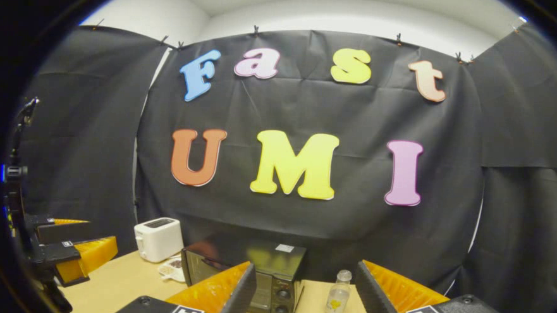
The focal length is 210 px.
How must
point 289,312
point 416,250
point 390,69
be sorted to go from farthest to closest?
1. point 390,69
2. point 416,250
3. point 289,312

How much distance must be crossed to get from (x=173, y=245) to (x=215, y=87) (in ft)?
2.843

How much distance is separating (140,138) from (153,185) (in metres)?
0.348

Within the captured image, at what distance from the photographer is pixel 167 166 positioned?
0.958 meters

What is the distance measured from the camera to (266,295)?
1.307 ft

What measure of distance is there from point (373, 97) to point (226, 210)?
881mm

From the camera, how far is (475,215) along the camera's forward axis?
1.921 ft

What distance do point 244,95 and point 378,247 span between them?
992mm

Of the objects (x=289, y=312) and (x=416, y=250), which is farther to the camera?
(x=416, y=250)

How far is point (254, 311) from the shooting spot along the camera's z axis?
1.328ft

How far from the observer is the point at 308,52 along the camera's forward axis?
92.8 cm

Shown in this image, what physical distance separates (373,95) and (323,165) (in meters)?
0.443

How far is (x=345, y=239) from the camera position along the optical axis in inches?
28.77

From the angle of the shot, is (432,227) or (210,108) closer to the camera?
(432,227)

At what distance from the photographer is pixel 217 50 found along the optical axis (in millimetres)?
1002

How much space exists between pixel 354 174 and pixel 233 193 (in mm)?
525

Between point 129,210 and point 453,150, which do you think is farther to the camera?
point 129,210

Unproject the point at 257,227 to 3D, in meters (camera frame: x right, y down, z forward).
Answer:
(-0.098, 0.341, 0.824)

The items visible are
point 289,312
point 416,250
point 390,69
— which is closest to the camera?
point 289,312

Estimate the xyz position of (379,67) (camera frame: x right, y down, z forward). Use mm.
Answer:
(471, -530, 841)

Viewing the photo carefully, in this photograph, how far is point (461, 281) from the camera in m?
0.484

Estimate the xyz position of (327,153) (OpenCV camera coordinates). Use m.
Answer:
(0.199, -0.014, 0.825)

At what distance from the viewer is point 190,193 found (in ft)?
2.998
